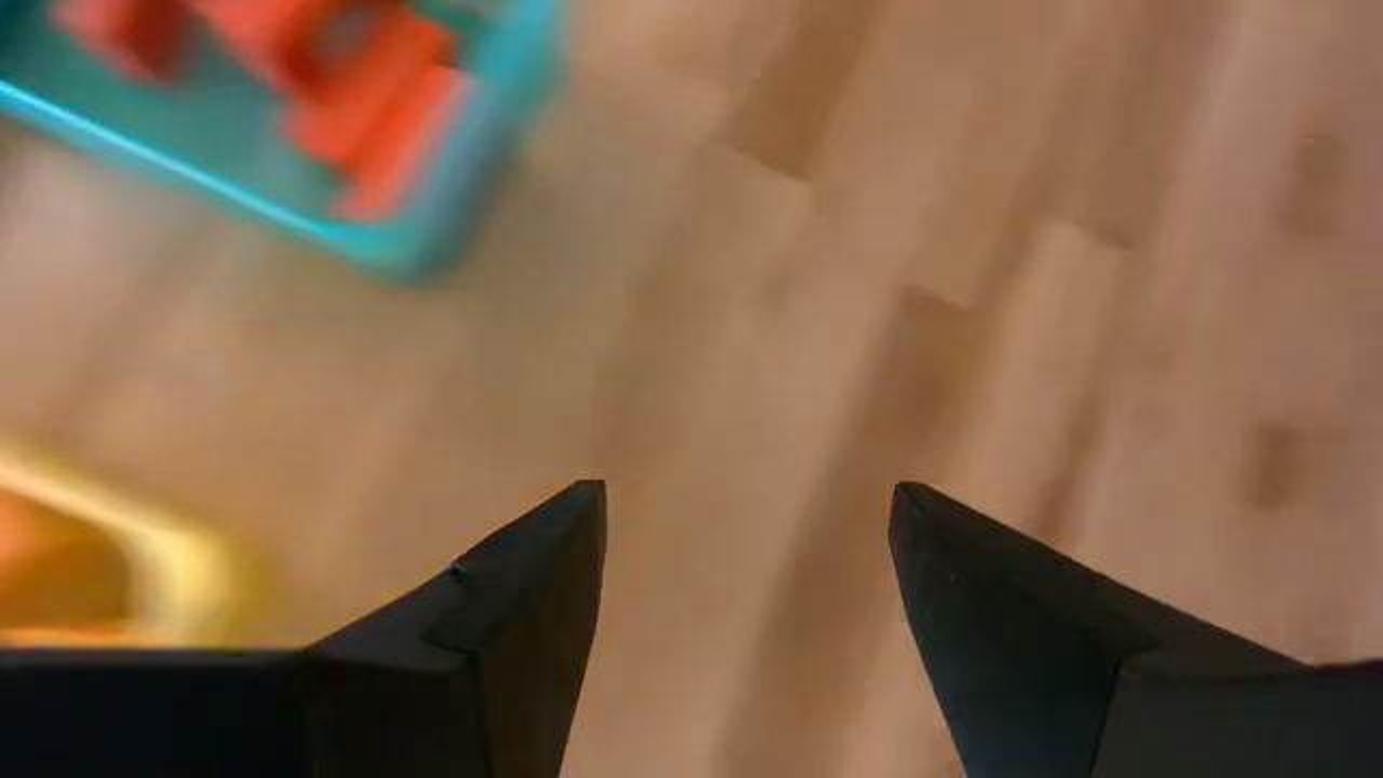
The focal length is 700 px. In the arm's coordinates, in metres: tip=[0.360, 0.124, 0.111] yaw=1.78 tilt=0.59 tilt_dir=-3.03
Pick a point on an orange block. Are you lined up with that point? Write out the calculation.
Orange block: at (405, 141)
Going straight down, the gripper lands at: (704, 541)
Gap right in the picture ≈ -0.101 m
Gap up in the picture ≈ 0.129 m
Picture right, in the arm's axes = (cos(yaw), sin(yaw)) = (cos(1.78), sin(1.78)) = (-0.208, 0.978)
Picture up, in the arm's axes = (-sin(yaw), cos(yaw)) = (-0.978, -0.208)
Move = gap right × picture right + gap up × picture up = -0.101 × (-0.208, 0.978) + 0.129 × (-0.978, -0.208) = (-0.105, -0.126) m
New position = tip + move = (0.360, 0.124) + (-0.105, -0.126) = (0.255, -0.002) m
Length of the move = √((-0.105)² + (-0.126)²) = 0.164 m
Lined up (within 0.02 m)? 0.164 ≥ 0.02, so no
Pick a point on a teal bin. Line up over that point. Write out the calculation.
Teal bin: at (189, 130)
Going straight down, the gripper lands at: (704, 541)
Gap right in the picture ≈ -0.181 m
Gap up in the picture ≈ 0.140 m
Picture right, in the arm's axes = (cos(yaw), sin(yaw)) = (cos(1.78), sin(1.78)) = (-0.208, 0.978)
Picture up, in the arm's axes = (-sin(yaw), cos(yaw)) = (-0.978, -0.208)
Move = gap right × picture right + gap up × picture up = -0.181 × (-0.208, 0.978) + 0.140 × (-0.978, -0.208) = (-0.099, -0.206) m
New position = tip + move = (0.360, 0.124) + (-0.099, -0.206) = (0.261, -0.082) m
Length of the move = √((-0.099)² + (-0.206)²) = 0.229 m
Already lined up (within 0.02 m)? 0.229 ≥ 0.02, so no
